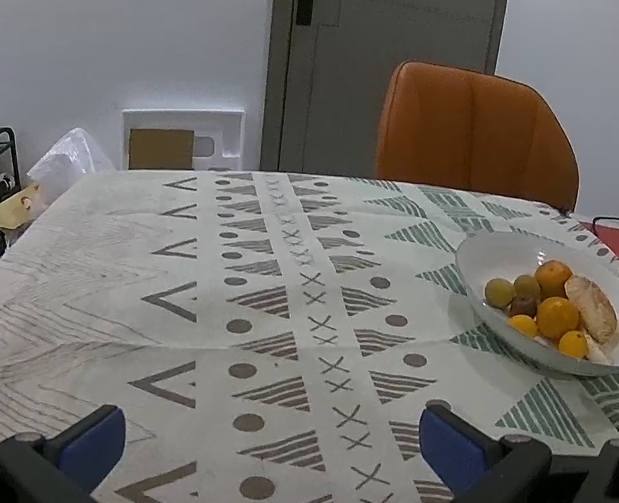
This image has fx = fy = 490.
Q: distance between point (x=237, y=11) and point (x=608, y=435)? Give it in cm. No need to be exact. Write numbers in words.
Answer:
one hundred seventy centimetres
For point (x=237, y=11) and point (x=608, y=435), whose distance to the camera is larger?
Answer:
point (x=237, y=11)
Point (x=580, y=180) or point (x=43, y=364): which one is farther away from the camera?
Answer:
point (x=580, y=180)
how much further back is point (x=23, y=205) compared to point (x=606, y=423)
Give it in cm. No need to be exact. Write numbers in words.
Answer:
one hundred twenty-eight centimetres
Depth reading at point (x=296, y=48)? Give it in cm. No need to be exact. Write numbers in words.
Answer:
one hundred sixty-seven centimetres
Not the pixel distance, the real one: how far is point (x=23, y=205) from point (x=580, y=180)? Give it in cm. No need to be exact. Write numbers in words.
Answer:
one hundred ninety centimetres
